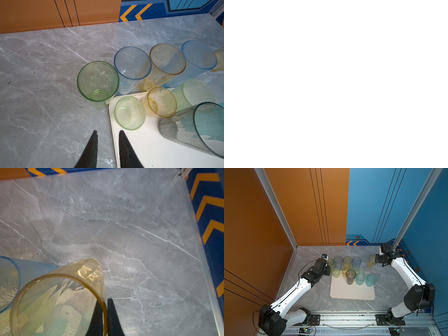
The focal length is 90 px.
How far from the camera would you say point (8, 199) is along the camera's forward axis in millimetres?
304

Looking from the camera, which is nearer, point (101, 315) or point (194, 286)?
point (101, 315)

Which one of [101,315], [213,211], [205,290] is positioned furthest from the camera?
[213,211]

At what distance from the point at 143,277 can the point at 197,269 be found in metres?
0.163

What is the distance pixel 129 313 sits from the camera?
271mm

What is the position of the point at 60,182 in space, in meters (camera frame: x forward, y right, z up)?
(0.320, -0.182, 0.229)

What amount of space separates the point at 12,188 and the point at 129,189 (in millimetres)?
415

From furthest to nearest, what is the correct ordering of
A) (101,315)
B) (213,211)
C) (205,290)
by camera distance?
(213,211), (205,290), (101,315)

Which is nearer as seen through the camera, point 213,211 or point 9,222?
point 9,222

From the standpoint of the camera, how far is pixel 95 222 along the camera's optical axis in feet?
0.999

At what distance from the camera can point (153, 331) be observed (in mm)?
268

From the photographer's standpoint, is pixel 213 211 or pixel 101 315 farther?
pixel 213 211

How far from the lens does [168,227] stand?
12.26 inches

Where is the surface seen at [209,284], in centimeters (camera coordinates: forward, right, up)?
(29.4, 28.0, -8.6)

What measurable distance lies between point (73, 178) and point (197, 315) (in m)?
0.555

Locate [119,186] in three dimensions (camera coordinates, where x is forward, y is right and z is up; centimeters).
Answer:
(32.6, 2.6, 21.2)

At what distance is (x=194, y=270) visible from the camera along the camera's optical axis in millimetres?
295

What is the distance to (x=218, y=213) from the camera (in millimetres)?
304

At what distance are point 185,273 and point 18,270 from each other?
1.287 ft

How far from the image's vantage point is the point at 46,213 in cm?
30.2

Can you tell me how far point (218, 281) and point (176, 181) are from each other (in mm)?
341

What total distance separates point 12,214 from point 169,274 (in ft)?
1.751

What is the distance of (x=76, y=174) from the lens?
328mm
